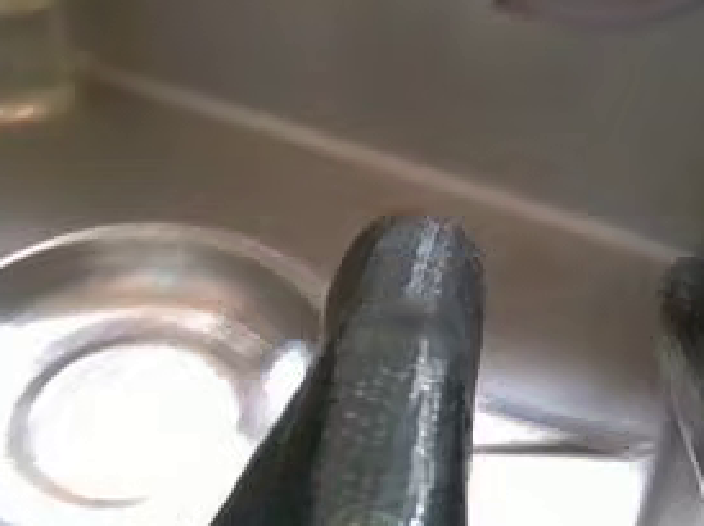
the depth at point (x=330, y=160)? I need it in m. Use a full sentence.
The depth at point (x=330, y=160) is 0.578 m.

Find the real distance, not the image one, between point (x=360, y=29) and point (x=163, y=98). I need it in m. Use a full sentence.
Point (x=360, y=29) and point (x=163, y=98) sit about 0.147 m from each other.

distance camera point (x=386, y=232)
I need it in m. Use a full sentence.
The depth of point (x=386, y=232) is 0.098 m.

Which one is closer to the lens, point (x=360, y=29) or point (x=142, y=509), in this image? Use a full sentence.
Measured from the camera, the closer of point (x=360, y=29) and point (x=142, y=509) is point (x=142, y=509).

